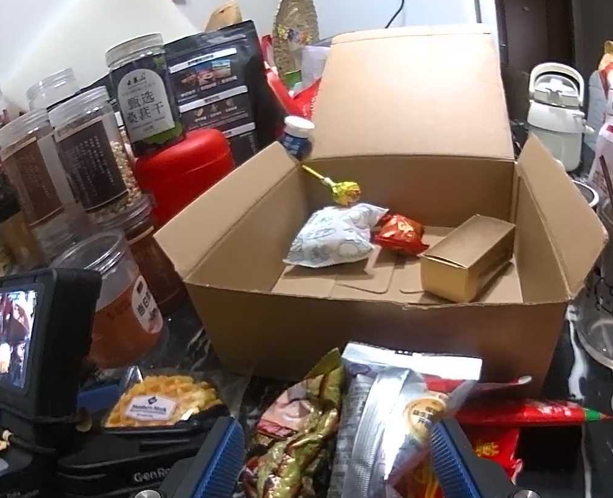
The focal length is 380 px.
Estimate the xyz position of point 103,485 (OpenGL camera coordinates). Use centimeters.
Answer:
(-8.8, -9.1, -11.6)

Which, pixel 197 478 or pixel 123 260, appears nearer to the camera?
pixel 197 478

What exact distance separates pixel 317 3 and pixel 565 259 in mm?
1072

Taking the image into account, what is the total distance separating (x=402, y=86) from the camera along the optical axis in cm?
42.0

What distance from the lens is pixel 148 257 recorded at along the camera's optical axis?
34.0 centimetres

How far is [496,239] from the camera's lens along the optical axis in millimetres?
293

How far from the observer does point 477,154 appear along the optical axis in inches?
13.87

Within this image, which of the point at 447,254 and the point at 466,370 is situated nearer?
the point at 466,370

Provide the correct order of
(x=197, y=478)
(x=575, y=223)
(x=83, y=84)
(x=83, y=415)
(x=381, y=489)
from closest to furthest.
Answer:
(x=197, y=478), (x=381, y=489), (x=83, y=415), (x=575, y=223), (x=83, y=84)

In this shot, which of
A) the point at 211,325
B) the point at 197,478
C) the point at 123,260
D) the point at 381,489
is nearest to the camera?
the point at 197,478

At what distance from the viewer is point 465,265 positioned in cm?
26.6

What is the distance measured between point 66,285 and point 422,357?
0.538 ft

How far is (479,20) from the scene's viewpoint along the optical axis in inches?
32.15

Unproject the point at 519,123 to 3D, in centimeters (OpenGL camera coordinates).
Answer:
(54.8, 36.2, -85.0)

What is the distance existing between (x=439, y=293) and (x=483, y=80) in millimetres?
281

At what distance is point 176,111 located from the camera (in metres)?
0.337

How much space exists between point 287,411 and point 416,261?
218 mm

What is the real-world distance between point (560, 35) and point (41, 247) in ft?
13.286

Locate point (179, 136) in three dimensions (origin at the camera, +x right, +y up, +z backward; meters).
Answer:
(-0.124, 0.115, -0.347)

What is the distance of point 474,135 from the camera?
36.2 cm

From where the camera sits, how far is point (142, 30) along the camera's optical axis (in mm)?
492

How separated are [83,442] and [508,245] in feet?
1.129

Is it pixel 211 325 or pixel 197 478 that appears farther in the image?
pixel 211 325
